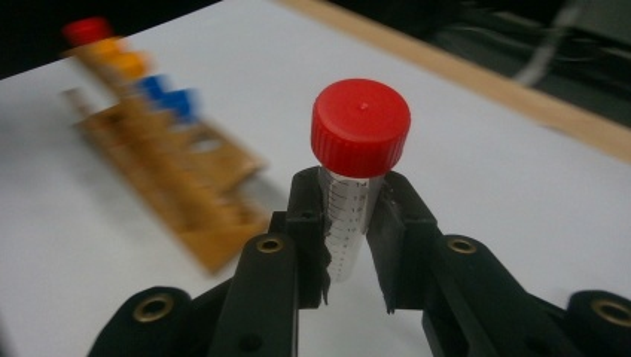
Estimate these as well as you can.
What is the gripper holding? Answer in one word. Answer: Tube
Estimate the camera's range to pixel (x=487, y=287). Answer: 2.2 inches
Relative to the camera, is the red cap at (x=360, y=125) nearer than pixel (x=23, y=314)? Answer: yes
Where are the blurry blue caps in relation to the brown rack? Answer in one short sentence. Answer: The blue caps are on the brown rack.
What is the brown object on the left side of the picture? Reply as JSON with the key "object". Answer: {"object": "rack"}
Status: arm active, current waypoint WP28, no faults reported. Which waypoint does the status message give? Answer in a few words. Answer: Waypoint WP28
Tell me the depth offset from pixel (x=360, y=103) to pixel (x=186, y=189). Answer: 8.9 inches
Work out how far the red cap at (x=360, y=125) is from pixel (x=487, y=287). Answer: 1.4 inches
